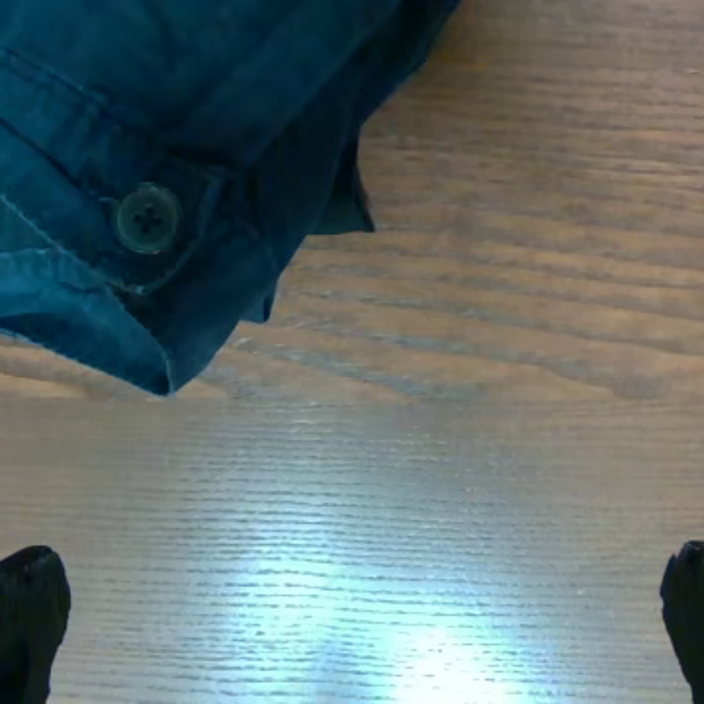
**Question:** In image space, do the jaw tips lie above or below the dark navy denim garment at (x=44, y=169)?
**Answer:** Below.

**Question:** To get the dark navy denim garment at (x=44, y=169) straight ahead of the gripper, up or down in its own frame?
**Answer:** Up.

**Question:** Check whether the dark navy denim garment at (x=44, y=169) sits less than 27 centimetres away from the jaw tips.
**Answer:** Yes.

